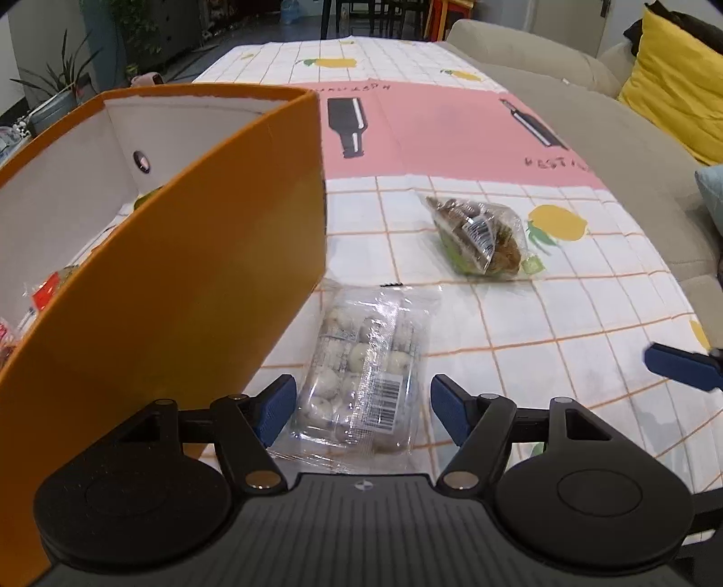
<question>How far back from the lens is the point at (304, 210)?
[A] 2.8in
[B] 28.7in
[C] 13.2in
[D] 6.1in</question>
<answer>D</answer>
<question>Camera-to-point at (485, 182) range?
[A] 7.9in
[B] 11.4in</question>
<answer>B</answer>
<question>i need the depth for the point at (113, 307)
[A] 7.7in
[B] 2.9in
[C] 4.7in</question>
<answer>B</answer>
